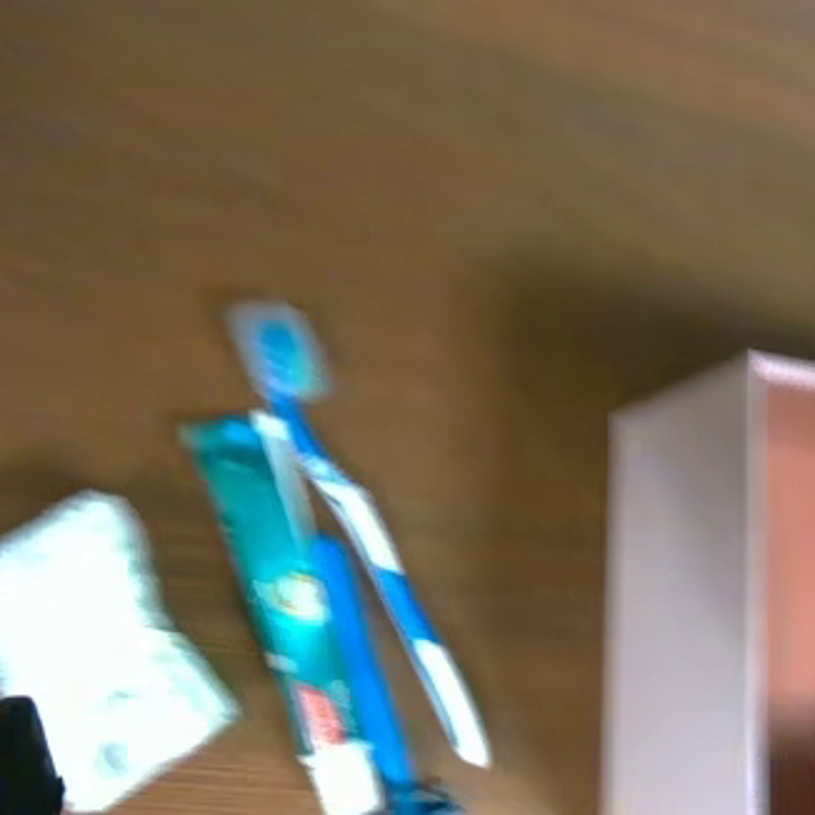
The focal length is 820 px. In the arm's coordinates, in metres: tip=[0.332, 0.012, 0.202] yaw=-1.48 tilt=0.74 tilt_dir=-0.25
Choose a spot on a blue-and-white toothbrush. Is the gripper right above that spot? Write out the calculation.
Blue-and-white toothbrush: at (278, 348)
Spot straight below the gripper: (270, 673)
Error right in the image ≈ -0.005 m
Error up in the image ≈ 0.120 m
Image right, in the arm's axes = (cos(yaw), sin(yaw)) = (cos(-1.48), sin(-1.48)) = (0.091, -0.996)
Image up, in the arm's axes = (-sin(yaw), cos(yaw)) = (0.996, 0.091)
Move = error right × image right + error up × image up = -0.005 × (0.091, -0.996) + 0.120 × (0.996, 0.091) = (0.119, 0.016) m
New position = tip + move = (0.332, 0.012) + (0.119, 0.016) = (0.451, 0.028) m
Distance to move = √(0.119² + 0.016²) = 0.120 m
Lined up (within 0.02 m)? 0.120 ≥ 0.02, so no
